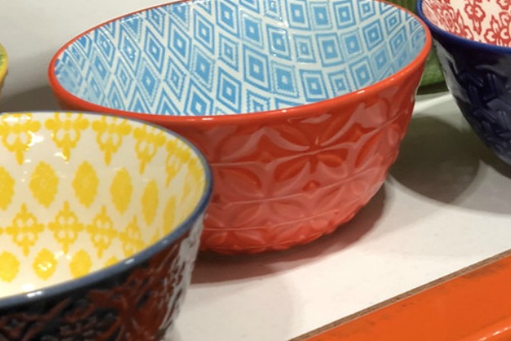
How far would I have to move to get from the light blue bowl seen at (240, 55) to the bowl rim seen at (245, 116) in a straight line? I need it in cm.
16.2 cm
